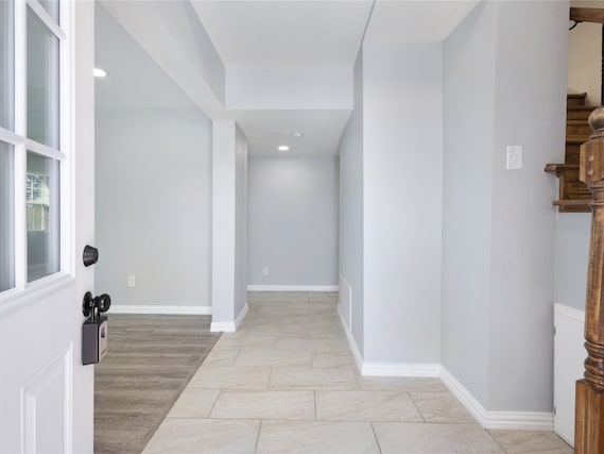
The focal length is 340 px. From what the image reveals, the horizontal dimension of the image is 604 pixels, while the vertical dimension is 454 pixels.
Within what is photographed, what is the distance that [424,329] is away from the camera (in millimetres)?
2491

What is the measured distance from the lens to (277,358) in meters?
2.84

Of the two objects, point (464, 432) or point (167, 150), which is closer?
point (464, 432)

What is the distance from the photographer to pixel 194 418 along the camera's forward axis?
1.97 metres

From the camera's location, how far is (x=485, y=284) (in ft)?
6.33

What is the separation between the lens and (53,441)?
818 millimetres

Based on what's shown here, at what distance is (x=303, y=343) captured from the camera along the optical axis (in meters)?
3.20

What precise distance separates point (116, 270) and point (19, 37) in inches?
152

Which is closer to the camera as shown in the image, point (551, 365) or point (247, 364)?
point (551, 365)

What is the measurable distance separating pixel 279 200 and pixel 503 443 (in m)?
4.33

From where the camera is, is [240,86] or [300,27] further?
[240,86]

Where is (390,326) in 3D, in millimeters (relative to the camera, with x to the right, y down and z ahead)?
(645, 733, 2502)

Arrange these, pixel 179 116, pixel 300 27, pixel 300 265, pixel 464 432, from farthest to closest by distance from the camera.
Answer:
pixel 300 265, pixel 179 116, pixel 300 27, pixel 464 432

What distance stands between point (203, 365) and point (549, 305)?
2.39m

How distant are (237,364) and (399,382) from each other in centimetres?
125

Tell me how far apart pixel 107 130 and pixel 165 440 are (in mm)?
3647

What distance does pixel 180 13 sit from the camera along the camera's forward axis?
198cm

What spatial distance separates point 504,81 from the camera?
1.86 m

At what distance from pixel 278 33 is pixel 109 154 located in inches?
107

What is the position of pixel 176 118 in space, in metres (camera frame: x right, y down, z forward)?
(-1.51, -1.30, 4.05)

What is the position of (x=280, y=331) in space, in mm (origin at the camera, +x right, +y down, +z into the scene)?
(-227, 1098, 3575)

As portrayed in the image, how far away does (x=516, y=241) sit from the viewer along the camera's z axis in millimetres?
1884

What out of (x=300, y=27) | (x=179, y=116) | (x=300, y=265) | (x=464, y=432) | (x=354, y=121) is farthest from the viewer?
(x=300, y=265)
